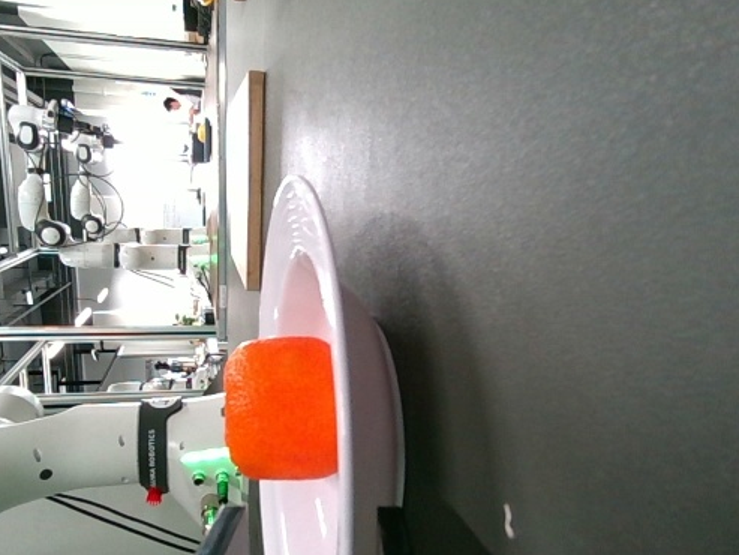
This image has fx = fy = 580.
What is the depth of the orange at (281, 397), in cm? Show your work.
Actual size ≈ 5.8 cm
Edges: (281, 336), (281, 479)
Apparent size = 479 - 336 = 143 px
Depth = focal length · actual size / apparent size = 580 · 5.8 / 143 = 23.5 cm
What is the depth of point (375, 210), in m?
0.237
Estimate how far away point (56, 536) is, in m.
0.877
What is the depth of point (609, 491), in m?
0.105
